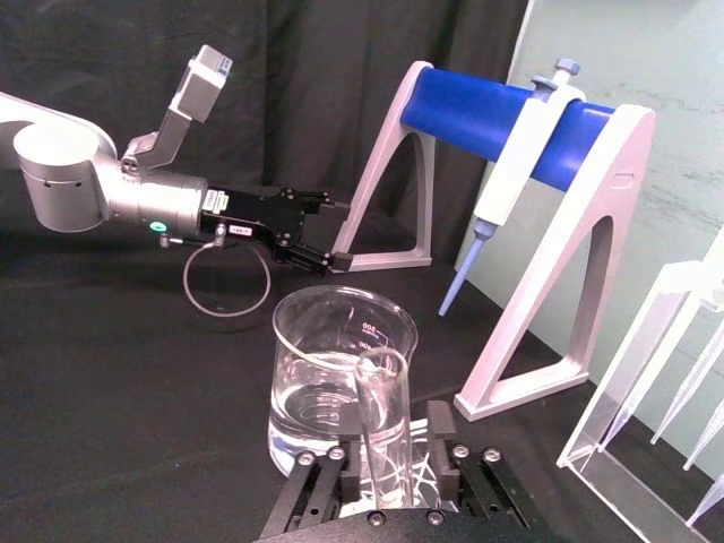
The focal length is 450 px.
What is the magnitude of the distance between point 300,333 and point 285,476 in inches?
4.09

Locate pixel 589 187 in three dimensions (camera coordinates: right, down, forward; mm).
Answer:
(169, -63, 326)

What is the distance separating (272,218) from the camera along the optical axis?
1.435 ft

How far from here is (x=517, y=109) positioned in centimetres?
40.3

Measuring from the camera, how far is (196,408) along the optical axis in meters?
0.36

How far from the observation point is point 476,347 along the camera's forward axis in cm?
51.5

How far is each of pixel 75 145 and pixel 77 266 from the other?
190 mm

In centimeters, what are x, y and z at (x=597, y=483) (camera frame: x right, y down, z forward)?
(19.0, 17.0, 35.5)

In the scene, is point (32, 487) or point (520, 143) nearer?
point (32, 487)

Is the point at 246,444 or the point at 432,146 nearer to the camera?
the point at 246,444

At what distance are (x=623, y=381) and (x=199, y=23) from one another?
2.526 ft

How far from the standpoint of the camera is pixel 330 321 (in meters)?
0.34

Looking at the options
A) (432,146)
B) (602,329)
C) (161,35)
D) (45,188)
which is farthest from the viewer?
(602,329)

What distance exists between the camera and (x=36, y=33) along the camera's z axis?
2.169 feet

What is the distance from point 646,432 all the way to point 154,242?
1.990 feet

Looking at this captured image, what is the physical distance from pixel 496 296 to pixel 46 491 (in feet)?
3.02

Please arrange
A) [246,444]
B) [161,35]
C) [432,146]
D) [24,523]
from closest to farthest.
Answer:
1. [24,523]
2. [246,444]
3. [432,146]
4. [161,35]

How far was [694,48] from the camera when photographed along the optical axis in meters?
0.63

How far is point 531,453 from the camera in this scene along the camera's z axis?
381mm

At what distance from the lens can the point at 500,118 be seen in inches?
16.45

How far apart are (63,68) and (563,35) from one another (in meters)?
0.85

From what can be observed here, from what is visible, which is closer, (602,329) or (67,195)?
(67,195)

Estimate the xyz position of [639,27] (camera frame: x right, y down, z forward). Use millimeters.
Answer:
(437, -384, 692)
